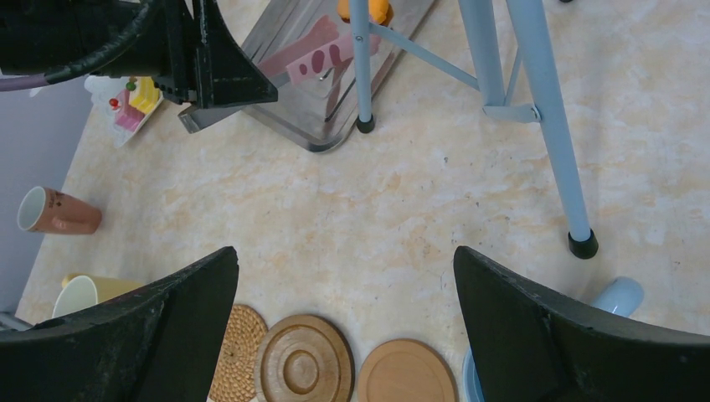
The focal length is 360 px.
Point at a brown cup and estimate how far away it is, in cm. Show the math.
Location: (59, 213)
Endpoints: (57, 234), (61, 191)
Span in the image = sqrt((61 - 57)^2 + (234 - 191)^2) = 43 px
Real span ≈ 6.5 cm
Depth = focal length * real span / span in the image = 360 * 6.5 / 43 = 54.4 cm
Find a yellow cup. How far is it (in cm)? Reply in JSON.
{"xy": [84, 293], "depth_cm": 40.9}
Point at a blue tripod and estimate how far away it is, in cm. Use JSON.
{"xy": [557, 134], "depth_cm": 20.0}
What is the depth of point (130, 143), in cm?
62.6
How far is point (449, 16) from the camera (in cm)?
41.0
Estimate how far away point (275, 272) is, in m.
0.418
